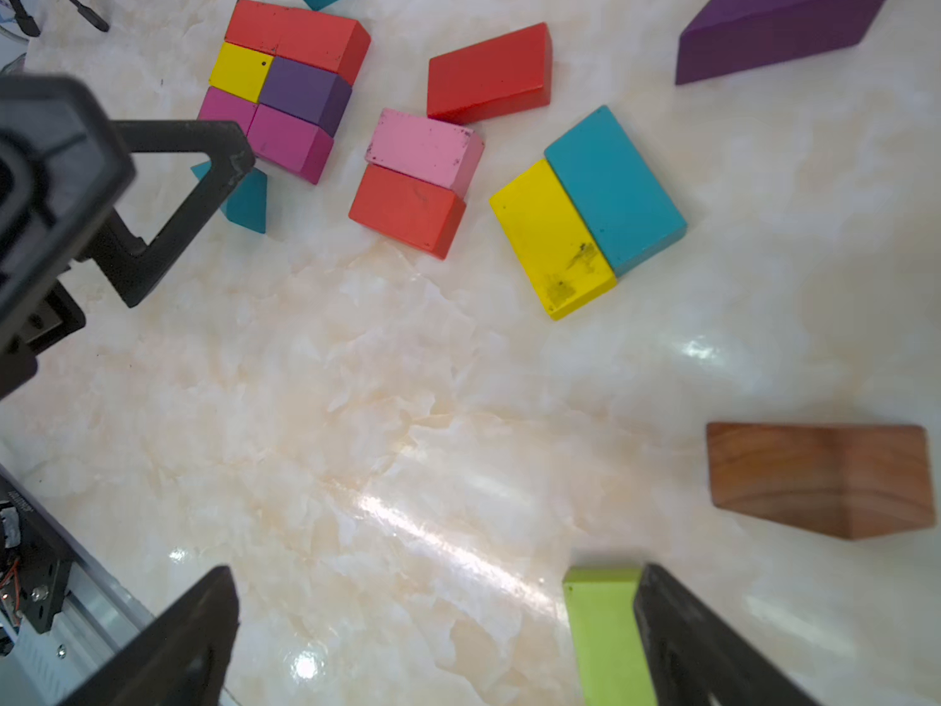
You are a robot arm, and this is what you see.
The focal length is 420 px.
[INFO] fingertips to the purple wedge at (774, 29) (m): 0.205
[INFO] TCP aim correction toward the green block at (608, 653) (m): right: 0.065 and down: 0.078
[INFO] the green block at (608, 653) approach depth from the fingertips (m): 0.034
